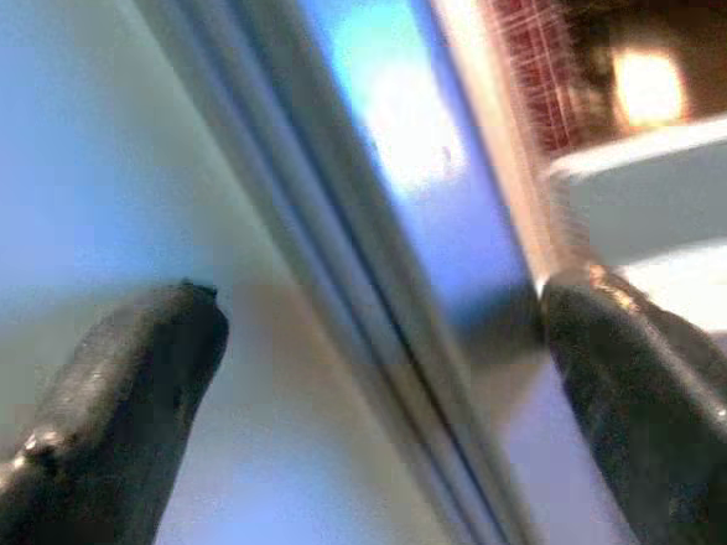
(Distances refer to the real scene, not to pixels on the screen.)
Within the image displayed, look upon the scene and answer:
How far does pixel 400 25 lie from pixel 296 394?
73mm

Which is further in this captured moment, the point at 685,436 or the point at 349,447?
the point at 349,447

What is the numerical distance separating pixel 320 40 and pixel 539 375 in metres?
0.08

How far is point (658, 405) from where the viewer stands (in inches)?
2.67

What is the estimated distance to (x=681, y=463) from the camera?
0.06 metres

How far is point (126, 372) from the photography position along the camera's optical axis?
6.5 centimetres

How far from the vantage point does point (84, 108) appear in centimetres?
8.1

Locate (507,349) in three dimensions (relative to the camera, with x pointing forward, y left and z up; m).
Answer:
(0.095, -0.027, -0.015)

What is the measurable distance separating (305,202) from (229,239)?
1.8 centimetres

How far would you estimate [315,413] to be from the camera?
0.346ft

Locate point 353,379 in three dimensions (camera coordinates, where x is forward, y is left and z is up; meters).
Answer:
(0.098, 0.002, -0.021)

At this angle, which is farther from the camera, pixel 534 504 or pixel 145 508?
pixel 534 504

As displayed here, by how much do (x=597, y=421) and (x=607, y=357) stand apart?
1.2 centimetres

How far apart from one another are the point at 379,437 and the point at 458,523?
2.7 centimetres

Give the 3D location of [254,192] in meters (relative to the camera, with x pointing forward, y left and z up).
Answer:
(0.085, 0.019, 0.014)

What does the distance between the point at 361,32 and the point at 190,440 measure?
7.9 cm

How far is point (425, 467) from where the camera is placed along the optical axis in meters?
0.10

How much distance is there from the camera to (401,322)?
0.09 meters

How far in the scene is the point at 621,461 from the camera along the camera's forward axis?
76 millimetres

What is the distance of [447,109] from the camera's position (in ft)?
0.29
